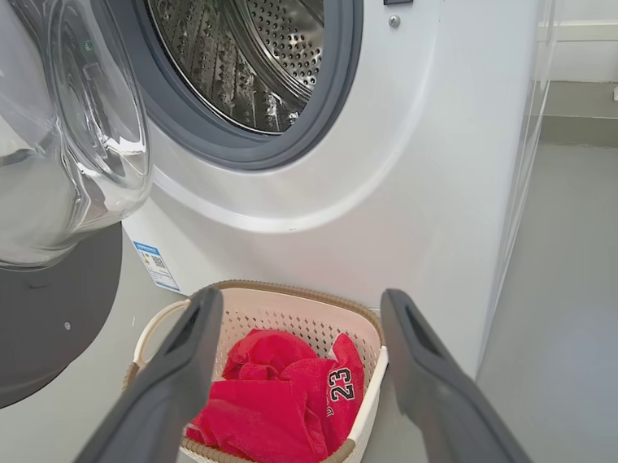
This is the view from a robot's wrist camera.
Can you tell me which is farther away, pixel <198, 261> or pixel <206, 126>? Pixel <198, 261>.
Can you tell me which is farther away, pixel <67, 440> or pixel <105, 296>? Pixel <67, 440>.
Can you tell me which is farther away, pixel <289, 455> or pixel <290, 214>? Pixel <290, 214>.
